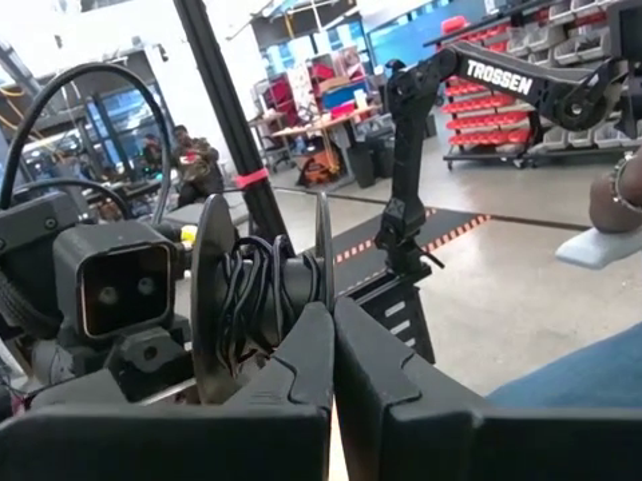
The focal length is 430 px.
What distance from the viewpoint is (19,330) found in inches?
9.19

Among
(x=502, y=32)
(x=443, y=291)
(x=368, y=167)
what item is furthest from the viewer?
(x=368, y=167)

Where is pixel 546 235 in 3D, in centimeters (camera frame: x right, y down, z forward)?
(130.5, -2.6, 259.2)

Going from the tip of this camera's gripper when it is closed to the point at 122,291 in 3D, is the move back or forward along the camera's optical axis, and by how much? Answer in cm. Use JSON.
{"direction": "forward", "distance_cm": 9.3}

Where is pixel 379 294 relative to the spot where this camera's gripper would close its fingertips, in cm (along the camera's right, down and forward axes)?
(11.1, 8.8, 76.2)

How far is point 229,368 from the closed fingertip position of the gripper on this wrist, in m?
0.042

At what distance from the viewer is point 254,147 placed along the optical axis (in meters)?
0.707

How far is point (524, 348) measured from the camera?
1783 mm

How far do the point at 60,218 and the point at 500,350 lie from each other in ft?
6.111

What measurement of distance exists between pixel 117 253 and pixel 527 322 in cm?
201.7

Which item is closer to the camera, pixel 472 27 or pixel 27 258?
pixel 27 258

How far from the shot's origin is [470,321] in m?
2.062

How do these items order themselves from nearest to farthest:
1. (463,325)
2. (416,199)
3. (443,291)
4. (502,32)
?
(416,199), (463,325), (443,291), (502,32)

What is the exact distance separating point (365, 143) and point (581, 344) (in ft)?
11.240

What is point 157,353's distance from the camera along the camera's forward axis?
0.692ft

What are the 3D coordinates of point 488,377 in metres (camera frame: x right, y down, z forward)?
(0.640, 0.525, 1.689)

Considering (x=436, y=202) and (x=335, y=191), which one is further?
(x=335, y=191)

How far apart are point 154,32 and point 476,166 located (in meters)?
3.679

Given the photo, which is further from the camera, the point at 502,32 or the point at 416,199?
the point at 502,32

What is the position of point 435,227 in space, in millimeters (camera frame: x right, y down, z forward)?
(820, -91, 3190)

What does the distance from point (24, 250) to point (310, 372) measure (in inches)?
8.68

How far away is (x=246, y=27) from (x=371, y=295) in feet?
16.909

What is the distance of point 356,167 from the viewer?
15.876 ft

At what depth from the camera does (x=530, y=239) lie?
103.27 inches

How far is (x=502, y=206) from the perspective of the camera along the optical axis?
10.381 ft

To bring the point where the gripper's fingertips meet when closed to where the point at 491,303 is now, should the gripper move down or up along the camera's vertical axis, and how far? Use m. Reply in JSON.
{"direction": "down", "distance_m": 0.287}

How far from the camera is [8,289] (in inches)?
8.56
